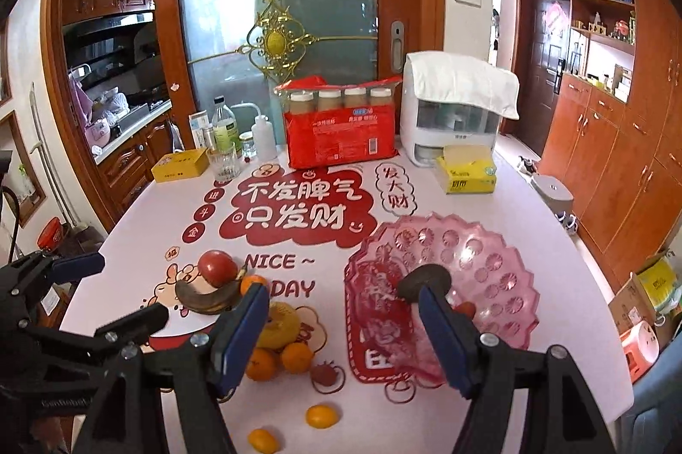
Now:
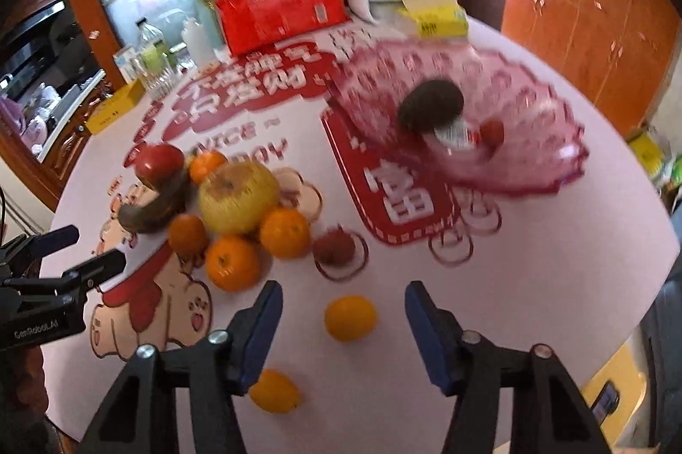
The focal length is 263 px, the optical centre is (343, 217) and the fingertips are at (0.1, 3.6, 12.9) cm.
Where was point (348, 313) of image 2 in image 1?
[320, 412]
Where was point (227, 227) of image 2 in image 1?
[260, 344]
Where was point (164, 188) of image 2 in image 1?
[219, 290]
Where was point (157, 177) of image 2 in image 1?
[215, 280]
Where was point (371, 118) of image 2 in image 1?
[377, 286]
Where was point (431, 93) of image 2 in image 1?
[424, 279]
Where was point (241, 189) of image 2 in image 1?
[276, 325]
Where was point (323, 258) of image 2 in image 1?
[315, 378]
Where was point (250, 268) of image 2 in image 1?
[269, 372]
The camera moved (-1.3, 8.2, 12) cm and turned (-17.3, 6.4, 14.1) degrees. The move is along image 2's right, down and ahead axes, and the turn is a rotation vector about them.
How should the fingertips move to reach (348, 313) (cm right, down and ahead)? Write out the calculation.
In image 1: (320, 412)
Lens distortion: too large to triangulate
Depth: about 16.1 cm
Right of the camera: about 0.3 cm
Down from the camera: about 6.2 cm
From the fingertips = (right, down, depth) - fingertips = (0.3, 6.2, 16.1) - (0.1, 3.6, 12.9) = (0.2, 2.6, 3.2) cm
Is that point where the fingertips would close? no
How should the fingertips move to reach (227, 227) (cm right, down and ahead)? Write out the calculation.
In image 1: (260, 344)
Lens distortion: too large to triangulate
Depth: about 19.1 cm
Right of the camera: about -9.1 cm
Down from the camera: about 0.8 cm
From the fingertips = (right, down, depth) - fingertips = (-9.1, 0.8, 19.1) - (0.1, 3.6, 12.9) = (-9.2, -2.8, 6.2) cm
Is that point where the fingertips would close? no
